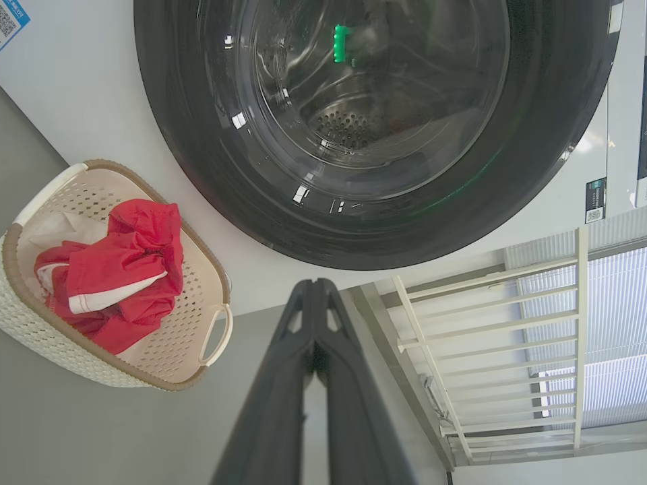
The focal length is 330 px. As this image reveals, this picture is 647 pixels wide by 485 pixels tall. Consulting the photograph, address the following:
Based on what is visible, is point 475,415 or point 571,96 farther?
point 475,415

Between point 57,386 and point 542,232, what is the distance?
66.7cm

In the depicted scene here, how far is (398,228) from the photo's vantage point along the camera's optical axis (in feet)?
1.404

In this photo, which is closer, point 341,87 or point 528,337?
point 341,87

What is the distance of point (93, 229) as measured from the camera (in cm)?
45.1

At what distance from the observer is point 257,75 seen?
0.390 metres

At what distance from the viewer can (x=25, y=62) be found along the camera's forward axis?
0.379 metres

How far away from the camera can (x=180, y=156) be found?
15.64 inches

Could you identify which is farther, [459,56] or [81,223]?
[81,223]

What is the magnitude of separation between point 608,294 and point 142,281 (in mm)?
1799

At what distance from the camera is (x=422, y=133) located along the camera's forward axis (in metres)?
0.400

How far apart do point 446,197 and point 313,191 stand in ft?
0.544

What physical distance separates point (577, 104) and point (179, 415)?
68.2cm

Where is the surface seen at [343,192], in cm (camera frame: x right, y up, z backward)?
(2.8, 6.7, -44.4)

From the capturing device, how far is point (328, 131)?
0.425m

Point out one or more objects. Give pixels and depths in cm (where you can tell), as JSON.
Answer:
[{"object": "red garments", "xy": [119, 269], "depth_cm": 34.5}, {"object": "door glass", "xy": [368, 115]}, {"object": "basket", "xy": [17, 316], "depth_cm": 30.6}]

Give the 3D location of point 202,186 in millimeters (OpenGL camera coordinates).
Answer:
(-154, 71, -413)

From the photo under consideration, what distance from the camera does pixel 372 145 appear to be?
42.4 cm
